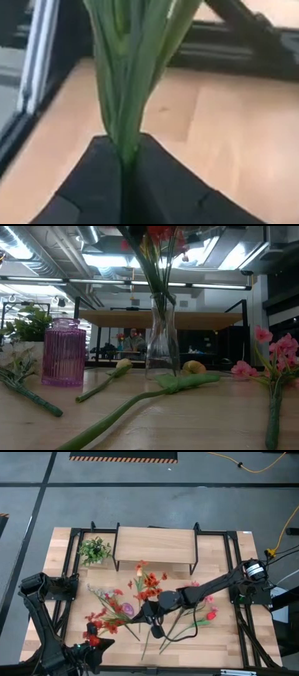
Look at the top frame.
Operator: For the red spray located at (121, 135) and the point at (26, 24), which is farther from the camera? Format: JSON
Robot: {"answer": "point at (26, 24)"}
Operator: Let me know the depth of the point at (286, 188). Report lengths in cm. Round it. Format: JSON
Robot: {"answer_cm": 36}
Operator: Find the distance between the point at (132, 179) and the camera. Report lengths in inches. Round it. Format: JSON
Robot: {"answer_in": 3}
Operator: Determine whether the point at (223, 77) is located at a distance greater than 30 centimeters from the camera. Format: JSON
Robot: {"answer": true}
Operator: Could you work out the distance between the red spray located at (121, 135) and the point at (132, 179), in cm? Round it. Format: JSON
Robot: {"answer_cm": 2}
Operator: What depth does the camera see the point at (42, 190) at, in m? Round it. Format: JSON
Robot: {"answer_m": 0.36}
